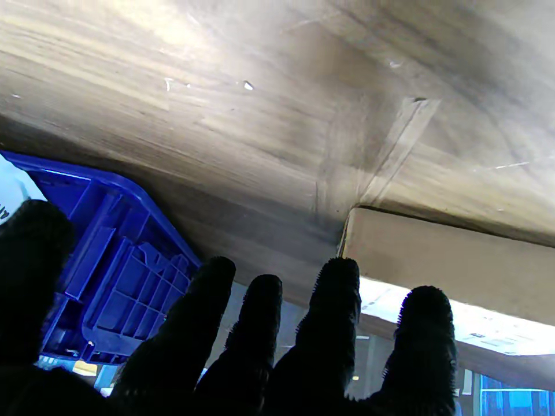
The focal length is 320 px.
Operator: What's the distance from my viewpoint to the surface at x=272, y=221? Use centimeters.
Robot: 26.7
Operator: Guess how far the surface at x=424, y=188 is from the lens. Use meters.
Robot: 0.177
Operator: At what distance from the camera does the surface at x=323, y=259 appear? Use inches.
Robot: 12.3
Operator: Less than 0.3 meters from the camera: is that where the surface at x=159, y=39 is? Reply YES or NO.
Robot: YES
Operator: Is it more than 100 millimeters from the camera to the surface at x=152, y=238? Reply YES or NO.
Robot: YES
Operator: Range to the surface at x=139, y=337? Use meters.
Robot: 0.273
